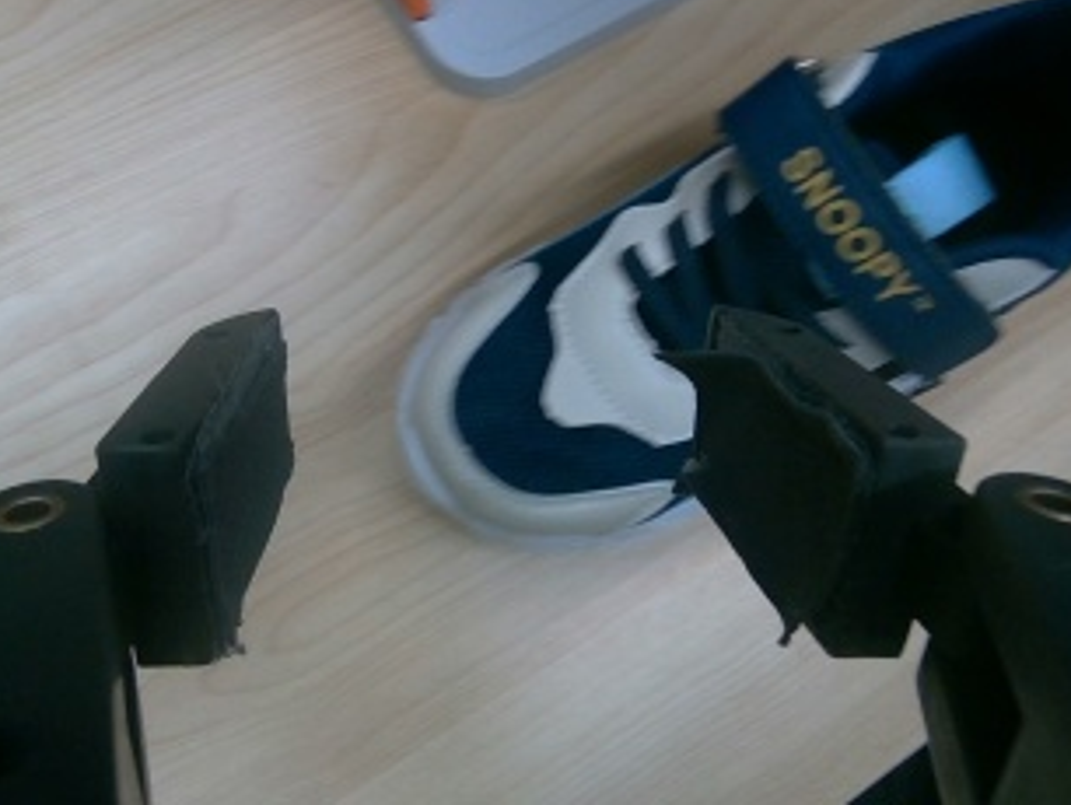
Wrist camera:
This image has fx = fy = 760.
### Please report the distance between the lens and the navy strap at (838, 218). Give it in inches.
The camera is 6.5in from the navy strap at (838, 218).

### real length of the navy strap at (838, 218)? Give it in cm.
close to 7.8cm

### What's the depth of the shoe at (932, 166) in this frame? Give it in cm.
It's about 20.3cm away.

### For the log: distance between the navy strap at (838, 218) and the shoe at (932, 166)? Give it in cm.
Just about 6.3cm.

